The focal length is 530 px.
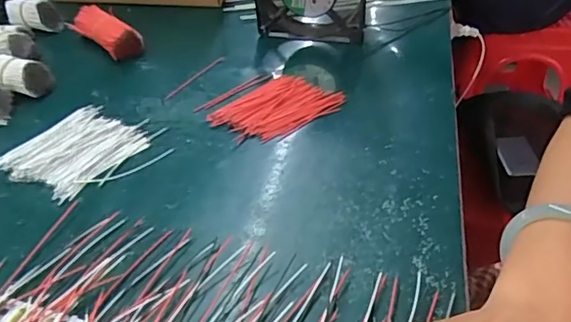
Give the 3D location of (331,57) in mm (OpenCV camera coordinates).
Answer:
(52, -116, 579)

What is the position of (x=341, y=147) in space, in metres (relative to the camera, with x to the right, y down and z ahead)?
(0.049, -0.011, 0.449)

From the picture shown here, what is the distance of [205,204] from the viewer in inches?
16.09

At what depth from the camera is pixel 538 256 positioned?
0.926 ft

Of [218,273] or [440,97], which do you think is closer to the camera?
[218,273]

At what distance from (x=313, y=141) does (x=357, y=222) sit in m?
0.099

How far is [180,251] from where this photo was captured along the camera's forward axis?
375 millimetres

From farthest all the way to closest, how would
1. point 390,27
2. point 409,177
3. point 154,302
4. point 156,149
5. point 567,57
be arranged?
point 567,57, point 390,27, point 156,149, point 409,177, point 154,302

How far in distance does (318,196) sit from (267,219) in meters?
0.047

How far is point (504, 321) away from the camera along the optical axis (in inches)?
9.44

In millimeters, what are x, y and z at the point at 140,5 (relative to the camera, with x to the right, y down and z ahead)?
(-178, -192, 655)

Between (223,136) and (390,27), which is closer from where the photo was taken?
(223,136)

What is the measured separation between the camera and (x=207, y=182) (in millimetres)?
428

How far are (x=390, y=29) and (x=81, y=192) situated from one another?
1.222 ft

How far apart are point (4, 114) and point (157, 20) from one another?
211mm

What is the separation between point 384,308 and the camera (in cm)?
33.1

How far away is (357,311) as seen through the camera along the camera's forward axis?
0.331 metres

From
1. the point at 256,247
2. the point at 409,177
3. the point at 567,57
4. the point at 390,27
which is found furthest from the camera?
the point at 567,57

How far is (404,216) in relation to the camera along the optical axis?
0.387 m

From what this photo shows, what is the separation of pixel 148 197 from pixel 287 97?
0.524ft

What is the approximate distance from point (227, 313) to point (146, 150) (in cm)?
18.0

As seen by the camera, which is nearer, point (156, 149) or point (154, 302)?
point (154, 302)

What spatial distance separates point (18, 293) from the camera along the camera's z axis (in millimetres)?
355
